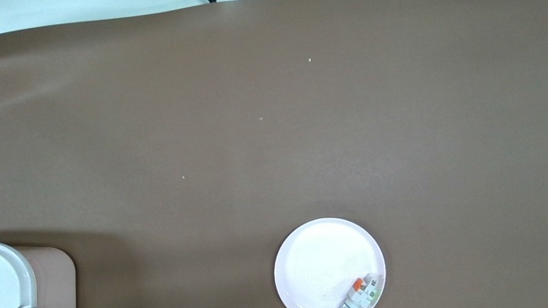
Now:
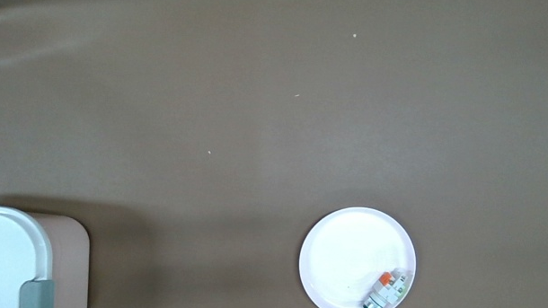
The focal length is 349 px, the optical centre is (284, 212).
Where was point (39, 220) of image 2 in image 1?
[23, 252]
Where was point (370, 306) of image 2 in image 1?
out of view
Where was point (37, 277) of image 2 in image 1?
[22, 306]
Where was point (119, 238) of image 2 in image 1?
[104, 264]
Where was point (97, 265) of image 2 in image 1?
[84, 292]
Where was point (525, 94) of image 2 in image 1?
[472, 101]
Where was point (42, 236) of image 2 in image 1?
[26, 267]
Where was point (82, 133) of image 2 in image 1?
[64, 168]
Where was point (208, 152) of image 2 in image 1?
[183, 177]
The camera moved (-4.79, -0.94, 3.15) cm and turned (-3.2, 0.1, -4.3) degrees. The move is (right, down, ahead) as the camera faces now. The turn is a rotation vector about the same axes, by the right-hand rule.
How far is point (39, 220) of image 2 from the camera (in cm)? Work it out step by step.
In image 1: (23, 252)
Lens distortion: small
Corrected for the turn = (23, 252) rotated by (3.2, -0.1, 4.3) degrees = (21, 213)
Shift in x = 21 − 39 = -18 px
Pixels from centre = 21 − 284 = -263 px
Depth = (focal length × move right − pixels from centre × move ahead) ÷ shift = (349 × (-4.79) − (-263) × 3.15) ÷ (-18) = (-1671.71 − (-828.45)) ÷ (-18) = -843.26 ÷ (-18) = 46.8 cm
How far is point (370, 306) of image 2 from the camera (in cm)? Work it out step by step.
In image 1: out of view, so can't triangulate
Depth by eye ≈ 54.6 cm
